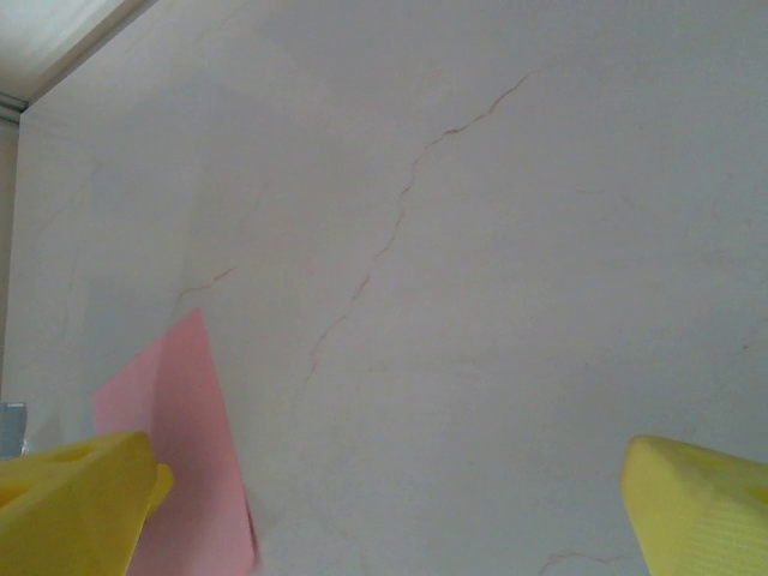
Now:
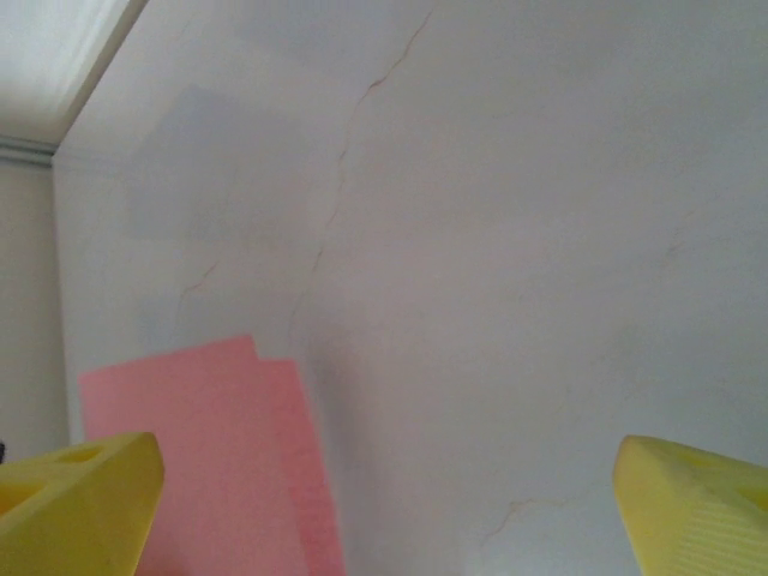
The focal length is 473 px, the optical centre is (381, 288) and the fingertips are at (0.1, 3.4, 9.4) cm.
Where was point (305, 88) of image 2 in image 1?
[367, 116]
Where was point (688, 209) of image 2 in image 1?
out of view
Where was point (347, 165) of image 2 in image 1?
[409, 201]
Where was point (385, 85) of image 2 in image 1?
[463, 135]
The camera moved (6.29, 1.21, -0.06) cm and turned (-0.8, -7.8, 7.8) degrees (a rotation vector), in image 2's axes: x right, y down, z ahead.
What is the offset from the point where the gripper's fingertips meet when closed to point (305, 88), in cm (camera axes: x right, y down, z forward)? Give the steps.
Same point in image 1: (367, 116)
Lens distortion: small
Corrected for the turn = (367, 116) rotated by (0.8, 7.8, -7.8) degrees = (408, 107)
Disparity in x = 408 - 305 = 103 px
Pixels from centre = 408 - 381 = 27 px
Depth = (focal length × move right - pixels from centre × move ahead) / disparity = (473 × 6.29 - 27 × (-0.06)) / 103 = (2975.17 - (-1.62)) / 103 = 2976.79 / 103 = 28.9 cm
Right of the camera = (x - centre x) × depth / focal length = (305 - 381) × 28.9 / 473 = -4.6 cm
Down from the camera = (y - centre y) × depth / focal length = (88 - 288) × 28.9 / 473 = -12.2 cm
Offset = (right, down, depth) - fingertips = (-4.6, -12.2, 28.9) - (0.1, 3.4, 9.4) = (-4.7, -15.6, 19.5) cm
Between the fingers? no
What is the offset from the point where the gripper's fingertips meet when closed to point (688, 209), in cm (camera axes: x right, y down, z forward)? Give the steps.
Same point in image 1: out of view, so can't triangulate
Depth by eye ≈ 15.0 cm
Right of the camera = (x - centre x) × depth / focal length = (688 - 381) × 15.0 / 473 = 9.7 cm
Down from the camera = (y - centre y) × depth / focal length = (209 - 288) × 15.0 / 473 = -2.5 cm
Offset = (right, down, depth) - fingertips = (9.7, -2.5, 15.0) - (0.1, 3.4, 9.4) = (9.6, -5.9, 5.6) cm
Between the fingers? no
